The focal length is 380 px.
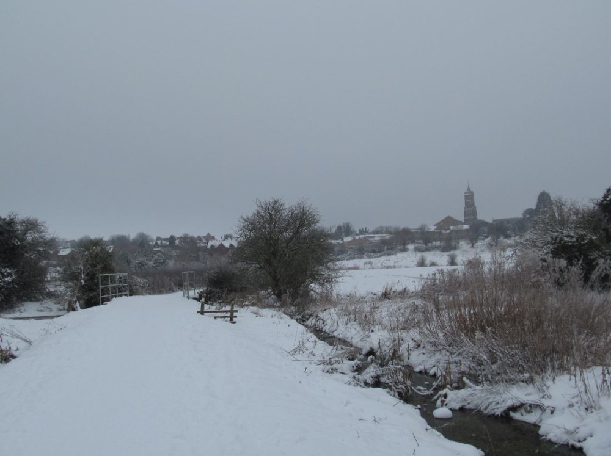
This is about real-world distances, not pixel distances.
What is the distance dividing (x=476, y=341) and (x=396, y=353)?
179 centimetres

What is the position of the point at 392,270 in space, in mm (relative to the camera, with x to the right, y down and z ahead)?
(6887, 3383, 29875)

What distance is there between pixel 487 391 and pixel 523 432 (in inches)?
37.8

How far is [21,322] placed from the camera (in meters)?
12.8

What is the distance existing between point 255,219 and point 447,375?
48.1ft

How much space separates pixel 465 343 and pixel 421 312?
7.25 feet

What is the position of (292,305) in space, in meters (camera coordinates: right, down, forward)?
(-0.64, 3.75, 18.27)

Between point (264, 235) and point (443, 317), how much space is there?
12919 mm

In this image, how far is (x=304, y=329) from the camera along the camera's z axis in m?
11.7

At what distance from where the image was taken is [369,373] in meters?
7.46

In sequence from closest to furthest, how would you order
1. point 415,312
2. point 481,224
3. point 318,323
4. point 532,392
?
point 532,392 → point 415,312 → point 318,323 → point 481,224

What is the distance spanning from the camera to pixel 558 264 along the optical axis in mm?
7285

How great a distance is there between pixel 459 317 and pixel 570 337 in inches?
79.2

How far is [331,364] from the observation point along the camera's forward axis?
8211 millimetres

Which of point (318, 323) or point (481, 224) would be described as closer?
point (318, 323)

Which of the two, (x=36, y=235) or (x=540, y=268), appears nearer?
(x=540, y=268)

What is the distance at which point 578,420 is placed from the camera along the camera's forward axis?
4.76m

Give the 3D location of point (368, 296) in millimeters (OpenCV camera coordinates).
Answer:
(2951, 3224, 17797)

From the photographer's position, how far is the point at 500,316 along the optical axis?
6867 millimetres

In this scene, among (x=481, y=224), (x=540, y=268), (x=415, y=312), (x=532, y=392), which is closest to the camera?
(x=532, y=392)

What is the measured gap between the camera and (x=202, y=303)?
14.5m

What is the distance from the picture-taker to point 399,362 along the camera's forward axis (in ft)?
26.9
